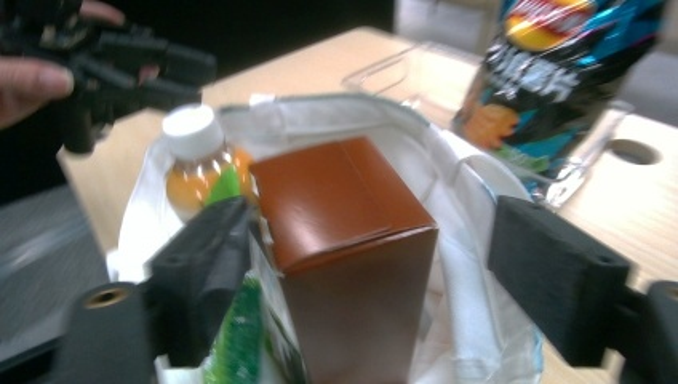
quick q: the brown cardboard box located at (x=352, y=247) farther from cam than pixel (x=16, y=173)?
No
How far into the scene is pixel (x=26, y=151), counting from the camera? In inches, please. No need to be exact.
44
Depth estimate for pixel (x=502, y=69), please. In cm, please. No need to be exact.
31
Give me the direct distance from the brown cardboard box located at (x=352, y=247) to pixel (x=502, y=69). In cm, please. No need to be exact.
27
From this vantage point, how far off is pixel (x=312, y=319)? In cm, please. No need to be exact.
13
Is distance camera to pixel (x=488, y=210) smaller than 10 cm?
No
